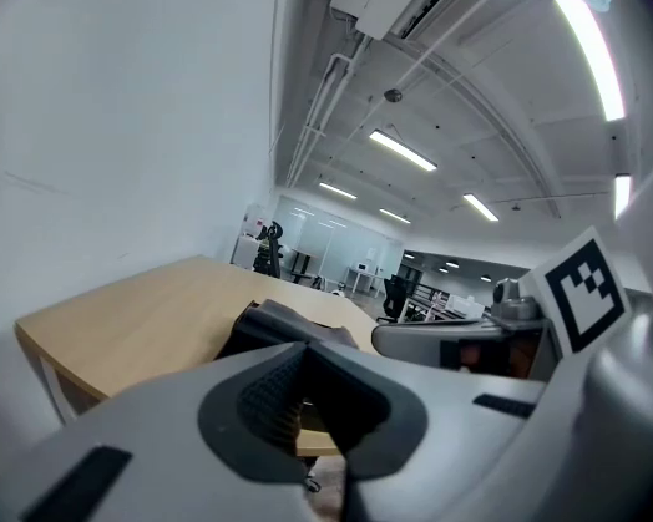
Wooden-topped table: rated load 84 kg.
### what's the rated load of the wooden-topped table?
84 kg

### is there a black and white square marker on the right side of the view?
Yes, there's a black and white square marker on the right.

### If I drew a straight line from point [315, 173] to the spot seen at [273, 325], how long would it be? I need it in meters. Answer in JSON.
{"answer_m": 4.73}

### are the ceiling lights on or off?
switched on

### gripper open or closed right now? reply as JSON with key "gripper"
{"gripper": "open"}

